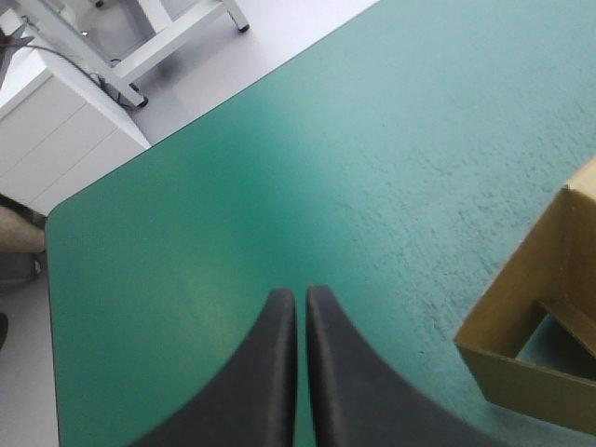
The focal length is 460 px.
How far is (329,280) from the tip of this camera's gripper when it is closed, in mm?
364

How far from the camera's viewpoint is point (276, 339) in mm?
89

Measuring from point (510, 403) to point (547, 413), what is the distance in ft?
0.088

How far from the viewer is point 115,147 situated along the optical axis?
1.678 meters

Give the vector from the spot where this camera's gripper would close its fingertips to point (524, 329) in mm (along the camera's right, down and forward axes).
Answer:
(178, 69, 243)

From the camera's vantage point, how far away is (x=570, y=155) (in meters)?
0.436

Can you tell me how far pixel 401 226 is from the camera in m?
0.472

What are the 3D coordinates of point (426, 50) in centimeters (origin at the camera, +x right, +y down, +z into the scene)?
(16.0, -18.1, 55.9)

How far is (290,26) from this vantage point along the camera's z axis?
1.867 metres

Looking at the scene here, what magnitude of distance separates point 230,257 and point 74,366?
0.233 m

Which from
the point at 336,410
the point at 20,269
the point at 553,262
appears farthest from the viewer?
the point at 20,269

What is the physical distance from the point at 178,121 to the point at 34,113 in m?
0.557

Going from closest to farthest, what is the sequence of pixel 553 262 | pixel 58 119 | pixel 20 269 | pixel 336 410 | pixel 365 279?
pixel 336 410
pixel 553 262
pixel 365 279
pixel 58 119
pixel 20 269

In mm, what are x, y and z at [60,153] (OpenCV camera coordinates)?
(-799, -163, 1587)

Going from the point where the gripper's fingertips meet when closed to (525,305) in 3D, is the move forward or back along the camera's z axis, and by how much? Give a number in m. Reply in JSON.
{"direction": "forward", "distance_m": 0.212}

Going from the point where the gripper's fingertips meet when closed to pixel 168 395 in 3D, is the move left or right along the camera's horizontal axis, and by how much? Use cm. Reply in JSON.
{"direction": "left", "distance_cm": 13.6}

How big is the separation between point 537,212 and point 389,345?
7.20 inches

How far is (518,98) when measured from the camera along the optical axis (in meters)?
0.484

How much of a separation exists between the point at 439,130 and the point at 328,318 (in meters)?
0.446

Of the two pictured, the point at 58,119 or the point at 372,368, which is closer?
the point at 372,368

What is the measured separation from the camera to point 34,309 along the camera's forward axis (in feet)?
6.111

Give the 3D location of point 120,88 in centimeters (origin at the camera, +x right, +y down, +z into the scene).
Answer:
(-73.8, -47.7, 197.2)

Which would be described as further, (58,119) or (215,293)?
(58,119)

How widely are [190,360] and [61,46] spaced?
66.05 inches

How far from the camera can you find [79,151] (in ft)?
5.306

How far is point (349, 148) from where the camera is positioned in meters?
0.541
